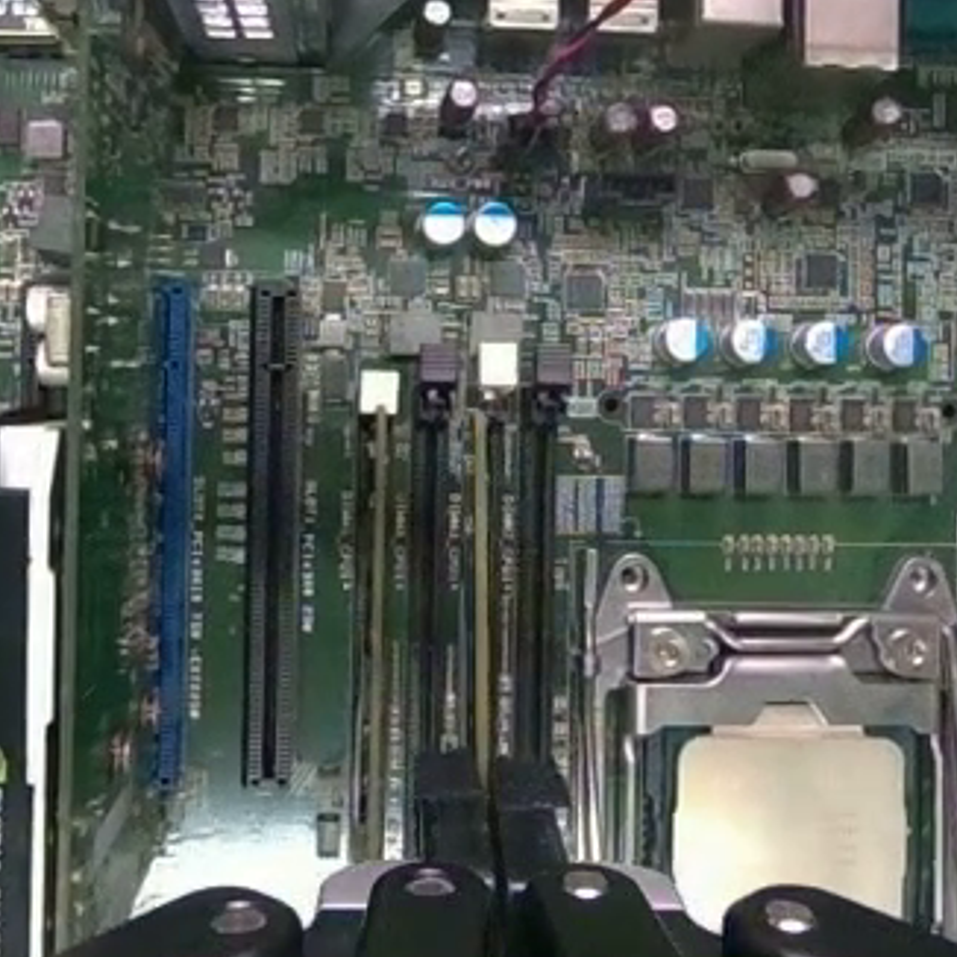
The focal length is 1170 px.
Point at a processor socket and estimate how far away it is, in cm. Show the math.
Location: (785, 788)
Edge pixels: (674, 820), (906, 810)
Size in the image = √((906 - 674)² + (820 - 810)²) = 232 px
Real size ≈ 4.3 cm
Distance from the camera = focal length · real size / size in the image = 1170 · 4.3 / 232 = 21.7 cm
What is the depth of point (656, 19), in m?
0.208
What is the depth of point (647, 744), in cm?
21.4
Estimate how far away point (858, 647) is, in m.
0.218
